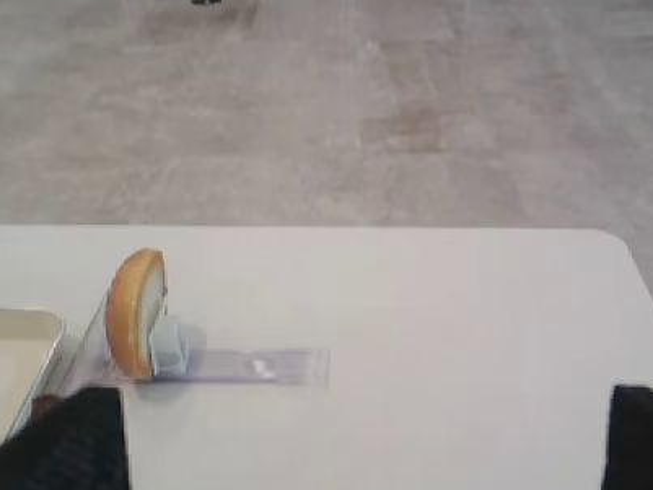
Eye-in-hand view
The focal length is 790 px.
the spot at pixel column 486, row 157 vs the spot at pixel column 575, row 354, which is further away
Answer:
the spot at pixel column 486, row 157
Is the camera closer to the spot at pixel column 230, row 218 than to the spot at pixel column 440, row 274? (yes/no)
Answer:
no
Tell me if the spot at pixel column 284, row 201 is farther away than the spot at pixel column 100, row 466. (yes/no)
Answer:
yes
What is the direct line distance between the spot at pixel column 575, row 354 and the spot at pixel column 284, row 201?
Answer:
I get 1.88 metres.
